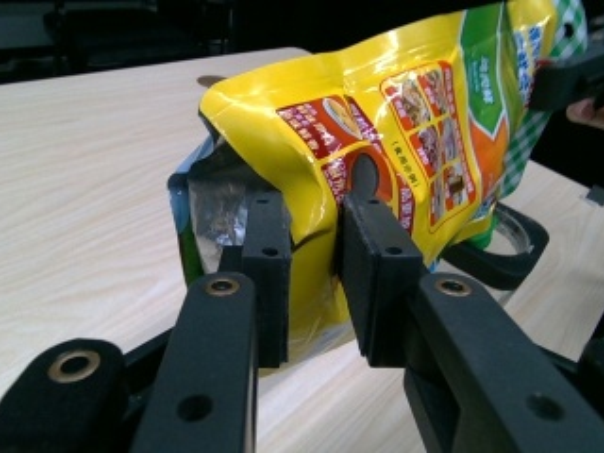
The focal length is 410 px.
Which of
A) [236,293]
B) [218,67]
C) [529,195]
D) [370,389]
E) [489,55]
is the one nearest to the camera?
[236,293]

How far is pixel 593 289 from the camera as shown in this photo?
372 millimetres

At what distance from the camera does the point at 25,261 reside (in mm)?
278

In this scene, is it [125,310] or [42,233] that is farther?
[42,233]

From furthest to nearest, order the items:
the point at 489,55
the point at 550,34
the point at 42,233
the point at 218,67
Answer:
the point at 218,67 → the point at 42,233 → the point at 550,34 → the point at 489,55

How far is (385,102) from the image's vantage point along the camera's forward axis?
0.417 feet

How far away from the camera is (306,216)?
10.2cm

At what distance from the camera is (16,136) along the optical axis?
38.8 cm

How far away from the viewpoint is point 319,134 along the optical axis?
0.344ft

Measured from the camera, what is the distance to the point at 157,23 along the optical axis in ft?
4.493

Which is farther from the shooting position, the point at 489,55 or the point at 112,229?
the point at 112,229

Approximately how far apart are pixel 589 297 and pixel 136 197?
0.404 m

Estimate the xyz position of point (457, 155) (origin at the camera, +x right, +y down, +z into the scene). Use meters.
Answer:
(0.061, -0.028, 0.164)

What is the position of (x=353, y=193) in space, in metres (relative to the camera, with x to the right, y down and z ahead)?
(0.013, -0.009, 0.107)

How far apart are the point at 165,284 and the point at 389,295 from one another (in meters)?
0.239

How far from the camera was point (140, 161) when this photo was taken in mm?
394

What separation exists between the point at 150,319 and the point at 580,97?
0.272m

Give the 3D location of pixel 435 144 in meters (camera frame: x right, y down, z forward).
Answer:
(0.048, -0.030, 0.150)

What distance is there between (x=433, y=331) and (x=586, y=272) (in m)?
0.404

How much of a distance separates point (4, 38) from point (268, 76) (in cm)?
177.3

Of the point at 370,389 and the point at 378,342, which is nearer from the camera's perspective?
the point at 378,342

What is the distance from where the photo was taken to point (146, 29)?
1.303 m

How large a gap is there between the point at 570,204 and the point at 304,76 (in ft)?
1.592
